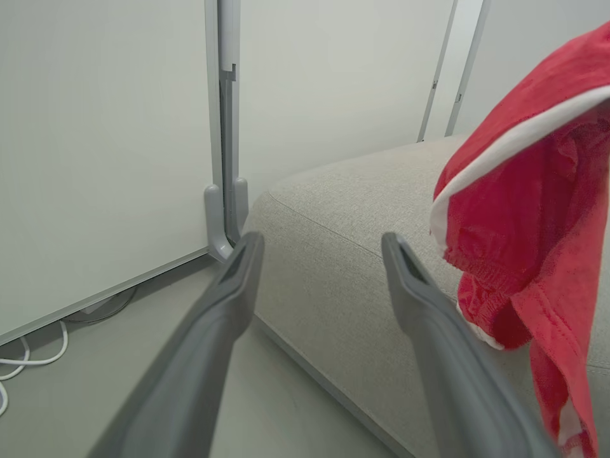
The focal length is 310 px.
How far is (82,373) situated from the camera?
1.913 feet

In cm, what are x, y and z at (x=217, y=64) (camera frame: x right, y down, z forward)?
(-17.7, -33.4, 63.0)

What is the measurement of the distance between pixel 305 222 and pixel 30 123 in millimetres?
424

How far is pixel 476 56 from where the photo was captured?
115.9 cm

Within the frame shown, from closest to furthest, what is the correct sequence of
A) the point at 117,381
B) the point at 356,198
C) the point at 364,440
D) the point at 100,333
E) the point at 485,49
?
the point at 356,198
the point at 364,440
the point at 117,381
the point at 100,333
the point at 485,49

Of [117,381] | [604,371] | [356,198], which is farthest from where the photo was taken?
[117,381]

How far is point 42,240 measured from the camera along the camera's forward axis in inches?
21.07

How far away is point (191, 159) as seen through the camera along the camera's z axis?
675 mm

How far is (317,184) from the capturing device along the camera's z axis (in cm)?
50.4

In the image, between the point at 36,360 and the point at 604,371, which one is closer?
the point at 604,371

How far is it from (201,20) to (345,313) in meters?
0.577

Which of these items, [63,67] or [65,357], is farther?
[65,357]

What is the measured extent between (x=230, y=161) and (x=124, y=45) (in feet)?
1.002

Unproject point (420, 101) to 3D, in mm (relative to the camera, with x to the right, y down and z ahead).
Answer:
(513, -566, 1311)

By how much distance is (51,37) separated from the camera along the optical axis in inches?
17.14

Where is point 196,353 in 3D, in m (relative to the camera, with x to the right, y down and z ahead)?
(-0.023, 0.026, 0.068)

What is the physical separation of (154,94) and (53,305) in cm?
42.4

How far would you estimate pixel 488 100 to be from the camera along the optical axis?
1.172 m

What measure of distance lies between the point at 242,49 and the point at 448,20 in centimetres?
101.8

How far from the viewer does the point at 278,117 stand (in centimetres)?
79.6

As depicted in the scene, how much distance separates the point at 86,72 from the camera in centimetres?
48.2

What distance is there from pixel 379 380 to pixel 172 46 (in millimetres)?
631

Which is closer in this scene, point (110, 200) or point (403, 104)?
point (110, 200)
